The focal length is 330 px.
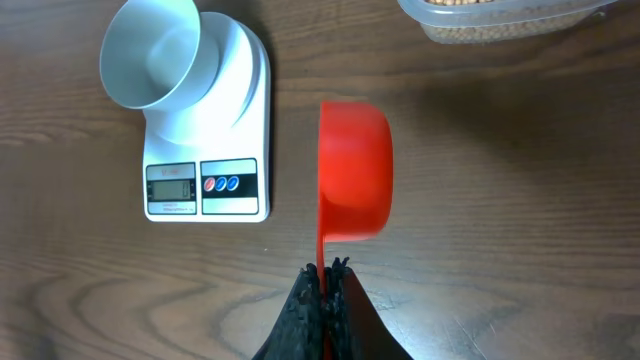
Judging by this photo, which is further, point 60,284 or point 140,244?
point 60,284

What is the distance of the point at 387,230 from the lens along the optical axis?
28.6 centimetres

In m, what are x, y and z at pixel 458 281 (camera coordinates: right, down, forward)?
(0.115, 0.084, 0.262)

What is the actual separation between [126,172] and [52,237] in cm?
15.0

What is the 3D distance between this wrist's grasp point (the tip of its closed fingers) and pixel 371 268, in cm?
20.2

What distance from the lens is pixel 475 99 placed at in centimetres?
27.5

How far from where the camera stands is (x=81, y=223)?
0.415 metres

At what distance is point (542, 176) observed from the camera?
25.2cm

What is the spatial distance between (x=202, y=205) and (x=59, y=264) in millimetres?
248

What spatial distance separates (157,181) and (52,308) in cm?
24.0

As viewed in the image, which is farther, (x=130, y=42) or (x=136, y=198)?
(x=136, y=198)

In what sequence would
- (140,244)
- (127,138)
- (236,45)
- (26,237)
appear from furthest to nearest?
(26,237), (127,138), (140,244), (236,45)

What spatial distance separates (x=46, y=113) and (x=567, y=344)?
2.158 ft

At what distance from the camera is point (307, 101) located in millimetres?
328

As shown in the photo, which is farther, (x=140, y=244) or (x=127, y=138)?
(x=127, y=138)

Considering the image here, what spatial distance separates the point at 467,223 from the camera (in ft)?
0.870

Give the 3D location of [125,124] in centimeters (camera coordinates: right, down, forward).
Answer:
(-24.4, -6.9, 41.1)

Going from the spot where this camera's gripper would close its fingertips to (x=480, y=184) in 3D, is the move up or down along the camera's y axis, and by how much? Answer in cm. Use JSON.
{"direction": "up", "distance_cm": 3.0}

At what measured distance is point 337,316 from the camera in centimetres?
7.1

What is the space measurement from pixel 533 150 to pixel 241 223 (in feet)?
0.890

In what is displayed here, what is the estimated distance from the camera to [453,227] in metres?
0.268

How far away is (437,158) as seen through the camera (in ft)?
0.917

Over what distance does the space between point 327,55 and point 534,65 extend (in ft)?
0.598

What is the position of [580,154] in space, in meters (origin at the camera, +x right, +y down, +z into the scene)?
(0.201, -0.018, 0.245)

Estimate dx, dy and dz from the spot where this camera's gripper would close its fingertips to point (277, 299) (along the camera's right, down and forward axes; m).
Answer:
(-0.038, 0.082, 0.217)

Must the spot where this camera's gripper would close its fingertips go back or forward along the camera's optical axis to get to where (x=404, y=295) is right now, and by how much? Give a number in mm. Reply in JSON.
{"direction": "forward", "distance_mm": 180}

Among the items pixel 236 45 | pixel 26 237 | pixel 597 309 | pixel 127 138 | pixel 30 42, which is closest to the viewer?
pixel 597 309
